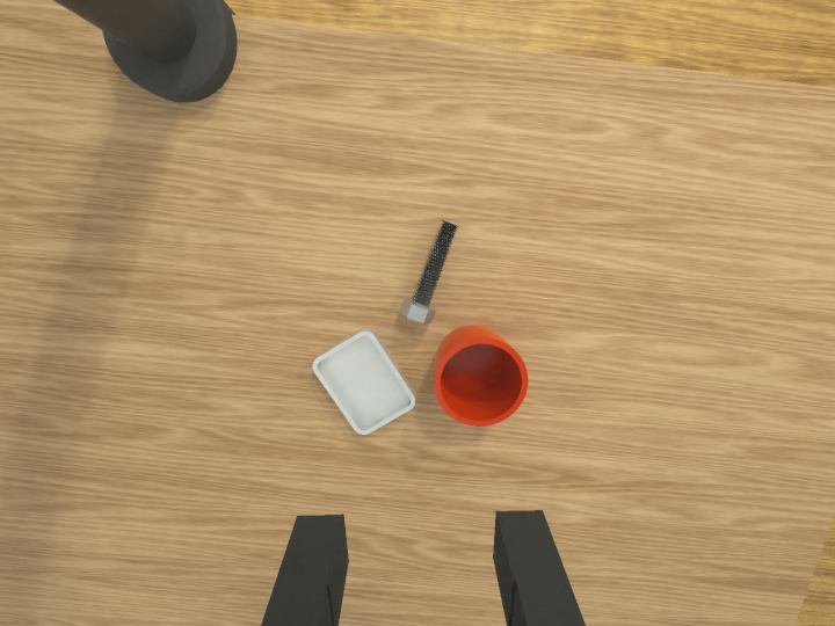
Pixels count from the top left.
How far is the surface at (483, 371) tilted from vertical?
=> 90°
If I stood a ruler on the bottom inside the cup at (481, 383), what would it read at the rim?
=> 5.2 cm
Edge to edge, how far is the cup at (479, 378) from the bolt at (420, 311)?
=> 1.8 cm
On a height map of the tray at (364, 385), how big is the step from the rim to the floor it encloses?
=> 0.9 cm
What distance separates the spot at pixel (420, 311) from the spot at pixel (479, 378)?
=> 8.7 cm
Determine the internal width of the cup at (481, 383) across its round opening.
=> 6.1 cm
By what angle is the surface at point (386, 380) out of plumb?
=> 90°
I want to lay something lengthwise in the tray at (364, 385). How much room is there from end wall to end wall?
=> 7.4 cm
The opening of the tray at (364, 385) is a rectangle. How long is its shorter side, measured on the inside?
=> 5.4 cm
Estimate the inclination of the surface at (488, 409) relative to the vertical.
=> 2°
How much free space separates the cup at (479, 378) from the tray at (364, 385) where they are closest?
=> 2.5 cm
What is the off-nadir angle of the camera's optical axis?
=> 12°
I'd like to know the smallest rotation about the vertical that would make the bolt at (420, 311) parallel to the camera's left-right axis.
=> 70°
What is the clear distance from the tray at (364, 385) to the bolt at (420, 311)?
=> 2.9 cm
